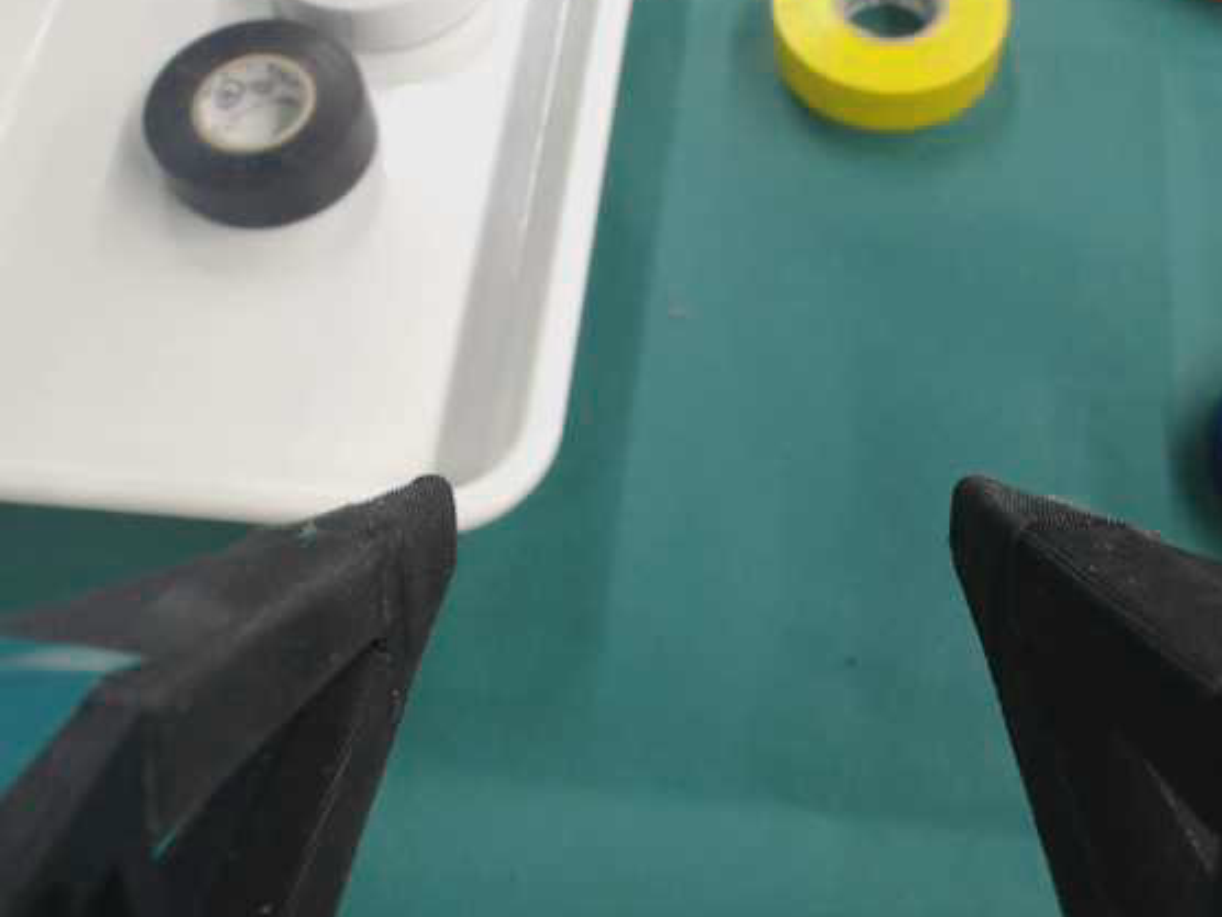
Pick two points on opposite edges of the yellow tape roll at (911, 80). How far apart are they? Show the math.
Physical size ≈ 7.2 cm
Edges: (776, 31), (1007, 31)
Size in pixels = 1007 - 776 = 231 px
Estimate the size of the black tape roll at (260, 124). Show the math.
Physical size ≈ 6.5 cm
Edges: (165, 171), (360, 74)
Size in pixels = sqrt((360 - 165)^2 + (171 - 74)^2) = 218 px
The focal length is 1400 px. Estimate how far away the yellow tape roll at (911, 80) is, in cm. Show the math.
Distance = focal length * physical size / size in pixels = 1400 * 7.2 / 231 = 43.6 cm
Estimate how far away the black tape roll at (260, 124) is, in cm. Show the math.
Distance = focal length * physical size / size in pixels = 1400 * 6.5 / 218 = 41.7 cm
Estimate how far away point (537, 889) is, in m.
0.34
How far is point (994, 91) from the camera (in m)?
0.45
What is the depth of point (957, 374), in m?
0.41
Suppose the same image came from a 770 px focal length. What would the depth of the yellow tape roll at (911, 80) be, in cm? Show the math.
Distance = focal length * physical size / size in pixels = 770 * 7.2 / 231 = 24.0 cm
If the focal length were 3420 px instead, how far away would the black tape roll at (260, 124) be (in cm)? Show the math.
Distance = focal length * physical size / size in pixels = 3420 * 6.5 / 218 = 102.0 cm
